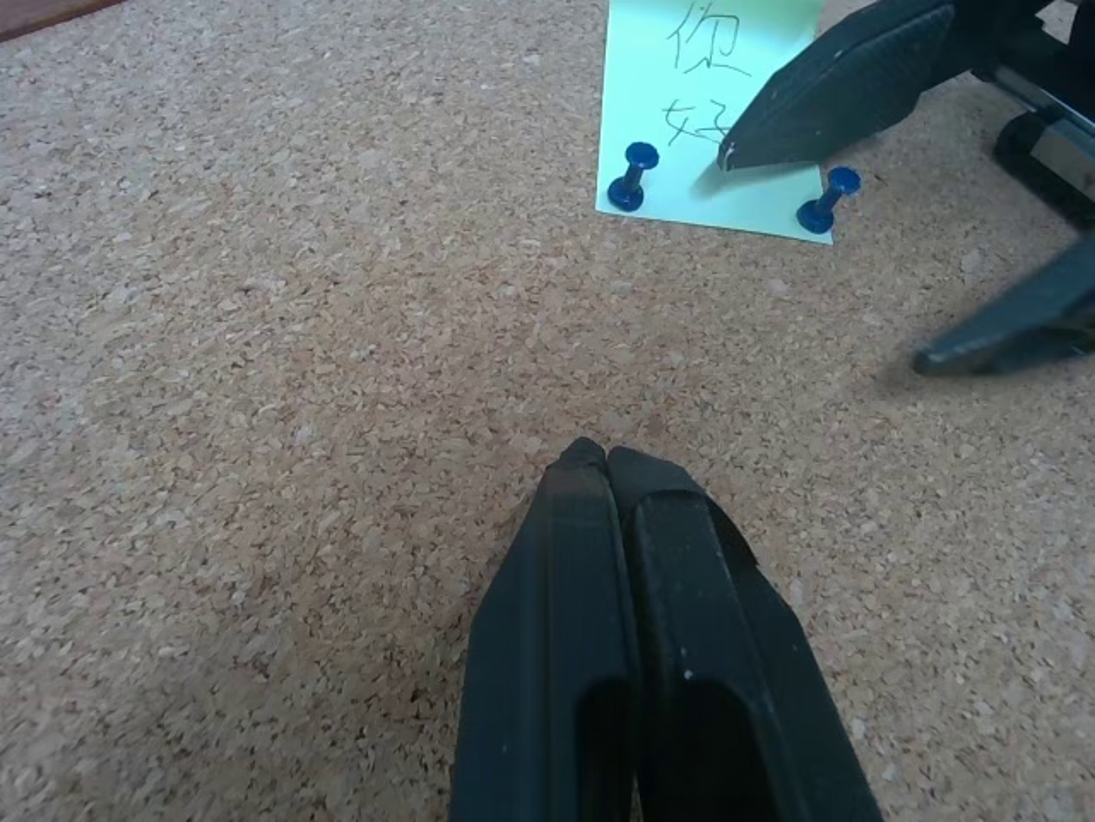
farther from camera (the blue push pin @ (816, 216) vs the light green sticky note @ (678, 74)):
The light green sticky note.
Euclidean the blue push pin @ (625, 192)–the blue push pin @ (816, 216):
4 centimeters.
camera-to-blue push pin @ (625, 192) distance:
14 centimeters.
